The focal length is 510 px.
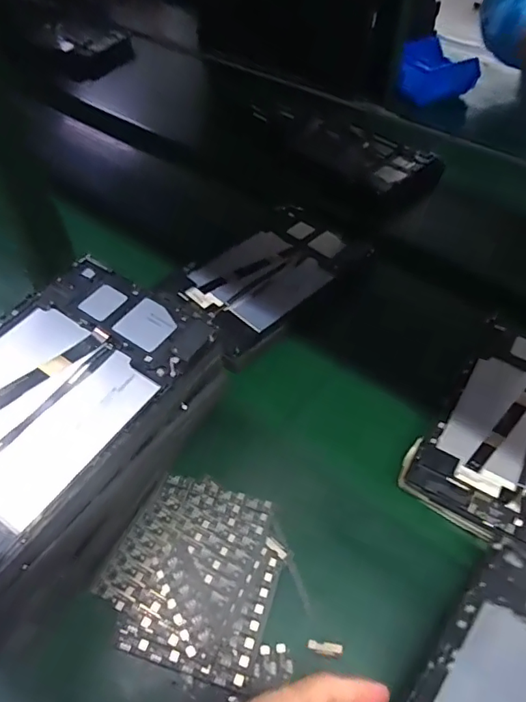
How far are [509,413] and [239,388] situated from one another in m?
0.27

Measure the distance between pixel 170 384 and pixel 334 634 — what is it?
0.23m

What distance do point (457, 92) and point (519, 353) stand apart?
0.62 meters

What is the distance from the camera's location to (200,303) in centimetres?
59.4

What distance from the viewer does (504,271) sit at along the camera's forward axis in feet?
2.93

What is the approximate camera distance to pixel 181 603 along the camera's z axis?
39.2 cm

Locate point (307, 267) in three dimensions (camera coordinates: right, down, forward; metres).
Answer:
(0.055, -0.103, 0.629)

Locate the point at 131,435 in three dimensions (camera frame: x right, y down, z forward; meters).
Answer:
(-0.093, 0.060, 0.361)

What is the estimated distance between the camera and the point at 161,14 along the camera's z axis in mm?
1414

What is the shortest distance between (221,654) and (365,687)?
0.11 metres

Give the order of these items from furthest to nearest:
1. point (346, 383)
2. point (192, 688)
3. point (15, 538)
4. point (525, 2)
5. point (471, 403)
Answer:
point (525, 2) > point (346, 383) > point (471, 403) > point (192, 688) > point (15, 538)

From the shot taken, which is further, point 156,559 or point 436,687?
point 156,559

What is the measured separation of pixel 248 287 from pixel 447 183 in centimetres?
48.7

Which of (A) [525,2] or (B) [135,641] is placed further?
(A) [525,2]

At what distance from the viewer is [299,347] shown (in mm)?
568

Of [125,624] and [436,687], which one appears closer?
[436,687]

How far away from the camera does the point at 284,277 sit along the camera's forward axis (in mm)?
622

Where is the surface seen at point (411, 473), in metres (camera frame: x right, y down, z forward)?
(0.134, 0.111, 0.459)

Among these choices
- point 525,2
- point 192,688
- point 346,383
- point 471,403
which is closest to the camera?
point 192,688

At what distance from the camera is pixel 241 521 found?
0.44 metres

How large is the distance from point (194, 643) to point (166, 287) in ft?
1.21

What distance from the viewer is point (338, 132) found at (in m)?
0.85

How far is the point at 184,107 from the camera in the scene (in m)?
1.22
